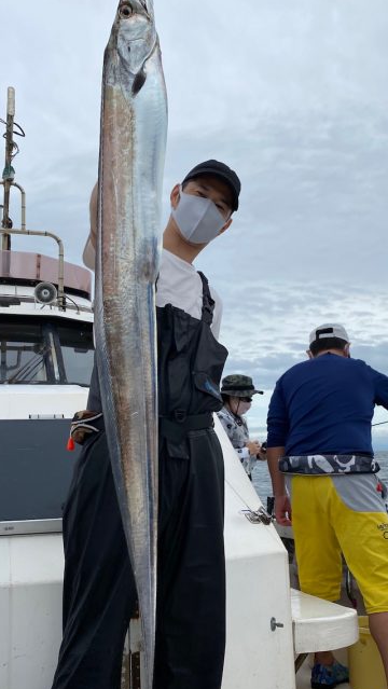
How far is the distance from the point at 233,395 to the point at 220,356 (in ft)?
14.7

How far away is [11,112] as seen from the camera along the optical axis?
26.1 ft

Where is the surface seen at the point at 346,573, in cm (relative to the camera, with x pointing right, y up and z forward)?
(112, -168, 450)

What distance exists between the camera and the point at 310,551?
12.5 ft

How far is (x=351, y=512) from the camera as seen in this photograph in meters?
3.52

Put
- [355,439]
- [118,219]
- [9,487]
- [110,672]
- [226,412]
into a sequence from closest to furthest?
[118,219] → [110,672] → [9,487] → [355,439] → [226,412]

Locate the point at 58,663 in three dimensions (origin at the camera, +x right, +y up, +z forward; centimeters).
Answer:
(-46, -109, 208)

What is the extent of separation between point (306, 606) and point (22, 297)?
366cm

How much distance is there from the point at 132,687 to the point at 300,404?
2107mm

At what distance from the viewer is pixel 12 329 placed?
485 centimetres

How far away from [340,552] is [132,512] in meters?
2.50

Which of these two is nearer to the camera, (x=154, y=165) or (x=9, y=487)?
(x=154, y=165)

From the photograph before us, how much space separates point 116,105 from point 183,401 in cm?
100

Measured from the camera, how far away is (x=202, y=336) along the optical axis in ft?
7.47

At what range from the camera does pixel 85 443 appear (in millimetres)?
2198

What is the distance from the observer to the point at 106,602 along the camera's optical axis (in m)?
2.07

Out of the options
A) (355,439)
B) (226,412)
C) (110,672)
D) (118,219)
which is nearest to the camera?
(118,219)

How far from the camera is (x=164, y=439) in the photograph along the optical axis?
7.15 ft

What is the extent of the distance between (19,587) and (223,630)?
2.50 feet

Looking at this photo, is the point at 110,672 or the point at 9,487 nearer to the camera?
the point at 110,672

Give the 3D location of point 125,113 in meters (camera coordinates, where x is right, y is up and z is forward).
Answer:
(-0.18, 0.62, 1.71)

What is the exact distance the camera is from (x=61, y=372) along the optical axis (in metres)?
4.63

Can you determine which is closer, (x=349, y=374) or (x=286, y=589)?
(x=286, y=589)
